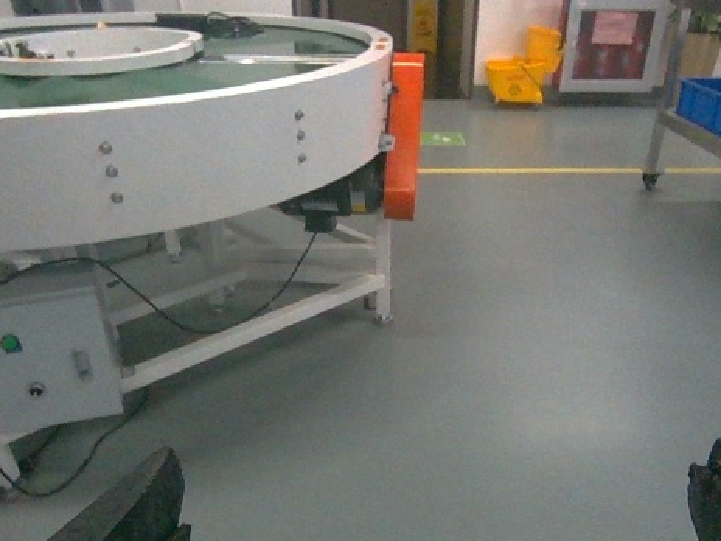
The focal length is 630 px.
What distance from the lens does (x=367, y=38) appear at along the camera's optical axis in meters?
2.012

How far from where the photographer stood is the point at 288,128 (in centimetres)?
132.1

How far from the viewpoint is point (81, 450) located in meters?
1.584

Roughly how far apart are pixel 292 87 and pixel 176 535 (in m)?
1.282

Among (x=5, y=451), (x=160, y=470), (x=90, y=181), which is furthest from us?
(x=5, y=451)

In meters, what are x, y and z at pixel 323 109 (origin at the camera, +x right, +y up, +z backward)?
(-0.077, 0.346, -1.390)

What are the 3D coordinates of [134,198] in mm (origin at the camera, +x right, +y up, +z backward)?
(-414, 131, -1187)

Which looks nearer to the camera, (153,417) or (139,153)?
(139,153)

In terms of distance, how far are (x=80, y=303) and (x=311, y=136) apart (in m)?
0.592

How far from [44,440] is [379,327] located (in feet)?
3.323

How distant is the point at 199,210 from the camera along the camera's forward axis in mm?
1259

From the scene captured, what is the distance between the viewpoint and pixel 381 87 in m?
1.624

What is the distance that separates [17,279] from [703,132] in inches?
103.26

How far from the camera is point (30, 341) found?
130.1 centimetres

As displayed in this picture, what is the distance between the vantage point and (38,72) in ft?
5.247

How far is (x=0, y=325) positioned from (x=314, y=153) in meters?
0.724

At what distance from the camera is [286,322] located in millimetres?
1807

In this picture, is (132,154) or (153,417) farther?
(153,417)

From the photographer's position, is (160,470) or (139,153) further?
(139,153)

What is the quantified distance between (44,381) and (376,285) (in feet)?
3.236

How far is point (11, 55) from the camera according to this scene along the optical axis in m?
1.893

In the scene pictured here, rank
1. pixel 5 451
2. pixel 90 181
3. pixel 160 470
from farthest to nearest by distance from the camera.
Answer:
pixel 5 451 → pixel 90 181 → pixel 160 470

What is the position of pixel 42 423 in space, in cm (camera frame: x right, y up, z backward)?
(-69.3, -33.7, -138.3)
